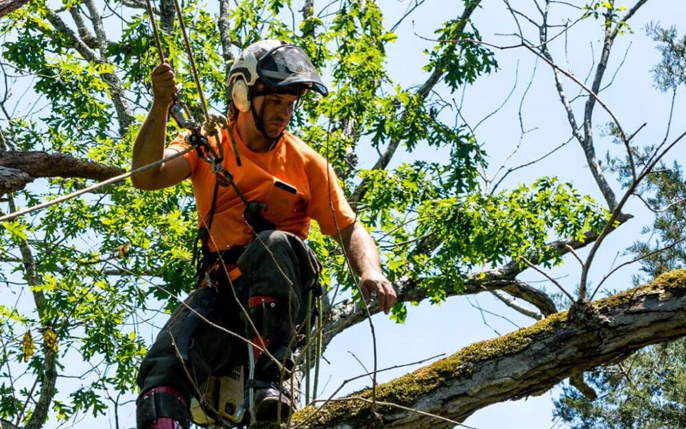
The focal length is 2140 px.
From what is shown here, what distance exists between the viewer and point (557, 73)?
27226 millimetres

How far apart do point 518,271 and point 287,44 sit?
14.1 metres

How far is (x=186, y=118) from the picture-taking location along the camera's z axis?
865cm

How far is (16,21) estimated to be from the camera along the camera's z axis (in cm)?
2483

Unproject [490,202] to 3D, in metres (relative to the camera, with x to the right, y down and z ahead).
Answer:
(1.46, -0.12, 21.13)

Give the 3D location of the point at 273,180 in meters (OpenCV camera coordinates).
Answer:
(-0.30, -0.15, 9.25)

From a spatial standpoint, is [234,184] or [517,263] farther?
[517,263]

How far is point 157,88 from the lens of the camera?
812 cm

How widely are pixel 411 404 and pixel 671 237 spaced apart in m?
18.4

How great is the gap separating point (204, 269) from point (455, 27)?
15.0 m

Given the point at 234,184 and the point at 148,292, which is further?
the point at 148,292

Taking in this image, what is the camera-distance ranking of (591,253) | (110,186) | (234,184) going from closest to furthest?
(591,253), (234,184), (110,186)

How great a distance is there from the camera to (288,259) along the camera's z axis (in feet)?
27.4

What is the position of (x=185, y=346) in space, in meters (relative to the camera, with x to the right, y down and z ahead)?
(-0.62, 0.52, 8.45)

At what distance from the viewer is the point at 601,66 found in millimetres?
28055

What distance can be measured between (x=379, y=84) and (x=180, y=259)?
4.33 meters

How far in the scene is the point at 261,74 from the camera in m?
9.36

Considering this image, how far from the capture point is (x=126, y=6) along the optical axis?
3016 cm

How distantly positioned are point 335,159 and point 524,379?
46.9 ft

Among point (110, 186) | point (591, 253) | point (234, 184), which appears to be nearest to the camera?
point (591, 253)

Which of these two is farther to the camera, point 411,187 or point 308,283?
point 411,187

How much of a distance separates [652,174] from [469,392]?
18378 millimetres

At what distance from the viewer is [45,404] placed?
21237mm
